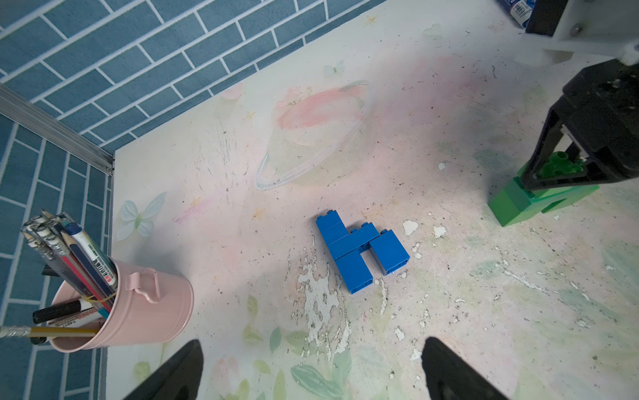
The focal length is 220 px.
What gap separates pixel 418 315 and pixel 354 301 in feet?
0.243

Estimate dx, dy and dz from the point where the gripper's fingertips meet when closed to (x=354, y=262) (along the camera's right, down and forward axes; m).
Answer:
(0.051, 0.005, 0.176)

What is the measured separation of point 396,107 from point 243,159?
0.928ft

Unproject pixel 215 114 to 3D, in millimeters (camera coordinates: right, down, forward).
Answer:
(-209, -200, 485)

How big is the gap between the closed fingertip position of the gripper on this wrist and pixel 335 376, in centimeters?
20.7

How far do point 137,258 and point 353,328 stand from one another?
1.249ft

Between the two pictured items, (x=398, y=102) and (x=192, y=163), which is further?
(x=192, y=163)

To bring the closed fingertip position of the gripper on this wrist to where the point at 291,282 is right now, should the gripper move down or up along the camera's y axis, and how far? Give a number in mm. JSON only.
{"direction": "down", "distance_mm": 39}

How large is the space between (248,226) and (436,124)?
331 millimetres

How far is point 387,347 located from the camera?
0.257 meters

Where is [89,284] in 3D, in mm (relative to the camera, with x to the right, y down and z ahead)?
(-229, 67, 230)

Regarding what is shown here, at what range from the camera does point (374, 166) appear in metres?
0.347

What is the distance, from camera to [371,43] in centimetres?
44.7

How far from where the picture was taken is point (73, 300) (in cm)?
26.7

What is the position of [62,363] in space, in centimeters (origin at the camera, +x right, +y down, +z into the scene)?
(-38.5, 21.5, 34.4)

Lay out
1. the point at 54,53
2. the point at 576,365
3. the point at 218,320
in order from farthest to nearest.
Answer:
the point at 54,53 → the point at 218,320 → the point at 576,365

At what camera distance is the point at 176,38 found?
1.414ft

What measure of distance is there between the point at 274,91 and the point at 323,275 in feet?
1.198

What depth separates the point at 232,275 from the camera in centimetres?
33.8

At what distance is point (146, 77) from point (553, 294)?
0.725 meters

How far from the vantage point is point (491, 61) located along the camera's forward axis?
36.6 centimetres

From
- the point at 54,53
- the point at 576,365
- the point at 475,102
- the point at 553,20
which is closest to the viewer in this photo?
the point at 553,20

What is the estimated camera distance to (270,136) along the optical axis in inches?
16.64

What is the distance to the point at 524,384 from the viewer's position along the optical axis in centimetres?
22.0

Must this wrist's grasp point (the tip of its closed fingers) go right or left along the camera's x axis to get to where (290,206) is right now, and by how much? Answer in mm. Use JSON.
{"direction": "left", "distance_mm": 35}

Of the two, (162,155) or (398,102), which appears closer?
(398,102)
